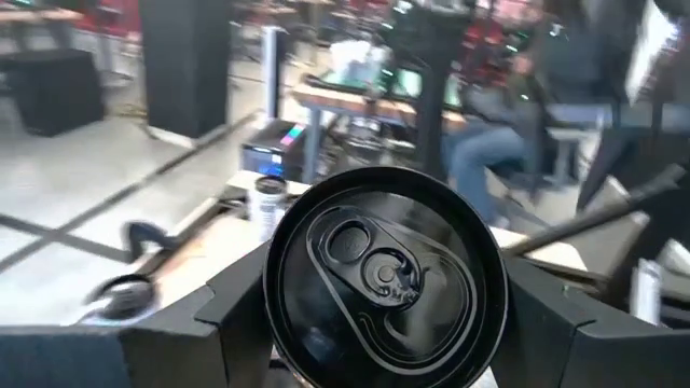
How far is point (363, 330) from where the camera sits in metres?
0.080

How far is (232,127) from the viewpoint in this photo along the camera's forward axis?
3.403 m

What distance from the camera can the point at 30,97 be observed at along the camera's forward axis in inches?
100.85

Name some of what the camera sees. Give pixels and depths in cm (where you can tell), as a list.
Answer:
- seated person (507, 119)
- can (384, 274): 8.3 cm

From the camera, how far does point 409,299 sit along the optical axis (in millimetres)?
81

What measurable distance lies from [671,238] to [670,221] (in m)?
0.031

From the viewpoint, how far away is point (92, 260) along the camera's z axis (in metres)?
1.682

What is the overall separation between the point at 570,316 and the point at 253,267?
66 millimetres

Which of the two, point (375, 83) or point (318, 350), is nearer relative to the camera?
point (318, 350)

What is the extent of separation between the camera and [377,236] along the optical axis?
0.087 m

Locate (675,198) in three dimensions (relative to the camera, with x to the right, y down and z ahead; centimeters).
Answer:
(46.2, 0.3, 48.6)

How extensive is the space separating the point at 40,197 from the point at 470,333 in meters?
2.723

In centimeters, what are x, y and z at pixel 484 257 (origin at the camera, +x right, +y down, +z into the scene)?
(3.5, 1.5, 8.9)

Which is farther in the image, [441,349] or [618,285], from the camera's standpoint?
[618,285]

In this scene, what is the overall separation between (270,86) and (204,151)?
0.856 metres

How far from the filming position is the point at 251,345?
7.6cm

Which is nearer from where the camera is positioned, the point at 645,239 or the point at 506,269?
the point at 506,269

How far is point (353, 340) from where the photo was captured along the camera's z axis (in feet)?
0.260
